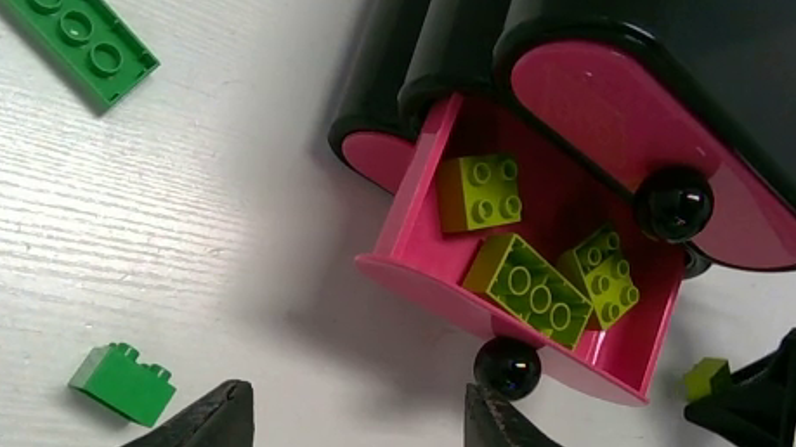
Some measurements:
1. If a banner gradually covered the image from the top down, which of the yellow-green lego seen at (510, 276) or the green lego seen at (56, 7) would be hidden first?
A. the yellow-green lego B. the green lego
B
2. From the camera's view, which side of the yellow-green lego seen at (510, 276) faces away from the green lego seen at (56, 7), left or right, so a sideways reach there won't hit the green lego seen at (56, 7)?
A. left B. right
B
3. Hauling the green lego seen at (56, 7) over to the yellow-green lego seen at (510, 276), which side of the green lego seen at (56, 7) is the trailing side, right or left?
A. left B. right
A
